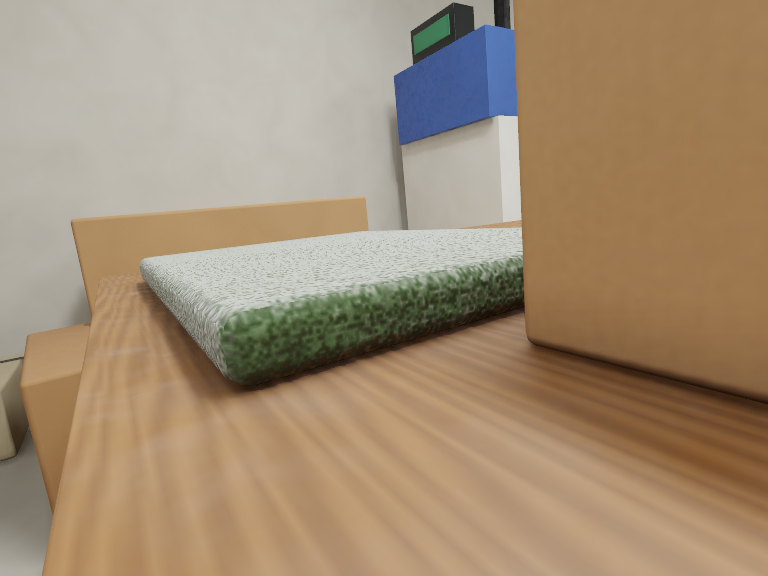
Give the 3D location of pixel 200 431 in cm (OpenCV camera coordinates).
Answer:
(-8.1, 6.4, 19.1)

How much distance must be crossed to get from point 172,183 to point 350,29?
5.870 feet

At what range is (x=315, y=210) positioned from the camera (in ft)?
6.775

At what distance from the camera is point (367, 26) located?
11.040ft

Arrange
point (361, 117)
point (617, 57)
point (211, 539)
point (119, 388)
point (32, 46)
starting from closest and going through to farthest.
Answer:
point (211, 539)
point (617, 57)
point (119, 388)
point (32, 46)
point (361, 117)

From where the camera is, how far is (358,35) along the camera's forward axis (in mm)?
3332

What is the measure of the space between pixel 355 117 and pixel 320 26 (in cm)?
66.7

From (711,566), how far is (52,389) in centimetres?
144.0

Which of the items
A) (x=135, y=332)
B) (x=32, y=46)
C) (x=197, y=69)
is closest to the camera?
(x=135, y=332)

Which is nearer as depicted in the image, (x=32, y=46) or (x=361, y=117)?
(x=32, y=46)

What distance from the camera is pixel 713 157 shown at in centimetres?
16.4

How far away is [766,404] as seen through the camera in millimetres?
168

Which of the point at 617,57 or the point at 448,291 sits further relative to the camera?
the point at 448,291

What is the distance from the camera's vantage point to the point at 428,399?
0.201 m

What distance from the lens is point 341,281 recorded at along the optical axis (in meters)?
0.284

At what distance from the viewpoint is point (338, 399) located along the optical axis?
0.210 metres

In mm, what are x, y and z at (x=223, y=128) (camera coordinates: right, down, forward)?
(-1071, -1065, 2877)

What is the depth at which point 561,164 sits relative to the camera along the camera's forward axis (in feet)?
0.713

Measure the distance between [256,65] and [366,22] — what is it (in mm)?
1003

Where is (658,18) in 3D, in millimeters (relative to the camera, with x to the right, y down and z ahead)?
(109, -107, 171)

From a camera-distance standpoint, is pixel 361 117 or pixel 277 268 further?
pixel 361 117

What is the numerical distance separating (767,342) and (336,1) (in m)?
3.767

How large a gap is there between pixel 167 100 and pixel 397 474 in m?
3.131
